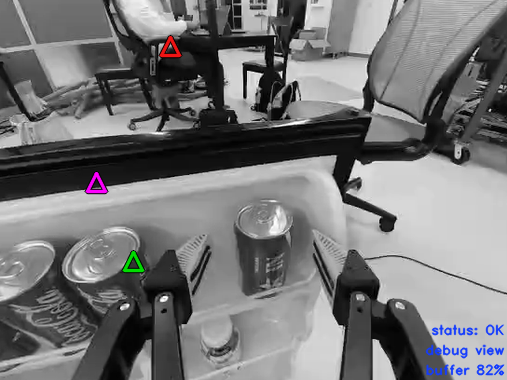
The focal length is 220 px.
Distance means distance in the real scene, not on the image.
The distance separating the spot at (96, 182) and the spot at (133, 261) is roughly 6.7 cm.
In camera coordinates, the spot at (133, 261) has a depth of 18.1 cm.
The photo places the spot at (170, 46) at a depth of 184.5 cm.
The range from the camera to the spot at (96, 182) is 17.4 cm.
